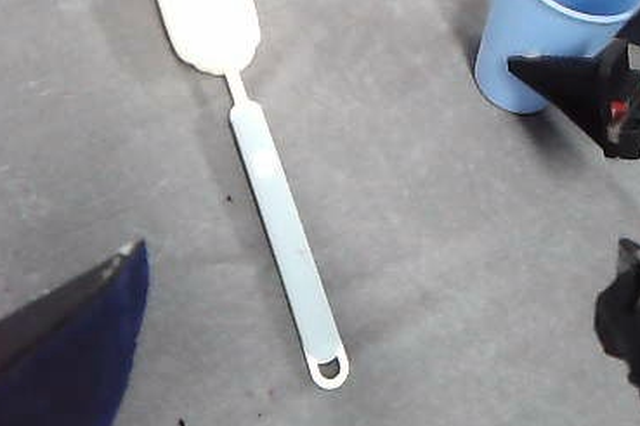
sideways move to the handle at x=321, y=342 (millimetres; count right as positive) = -30
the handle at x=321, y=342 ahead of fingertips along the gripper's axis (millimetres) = 212
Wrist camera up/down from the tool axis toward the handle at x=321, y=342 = down
